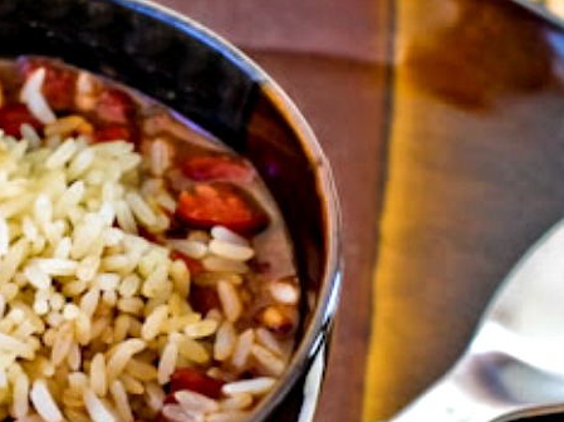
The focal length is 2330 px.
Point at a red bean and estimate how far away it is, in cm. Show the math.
Pixel: (220, 209)
Edges: (177, 200), (268, 217)
Span in the image = √((268 − 177)² + (217 − 200)²) = 93 px
Real span ≈ 1.6 cm
Depth = focal length × real span / span in the image = 2330 × 1.6 / 93 = 40.1 cm
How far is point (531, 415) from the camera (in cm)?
42.2
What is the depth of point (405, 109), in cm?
47.9
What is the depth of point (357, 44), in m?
0.49
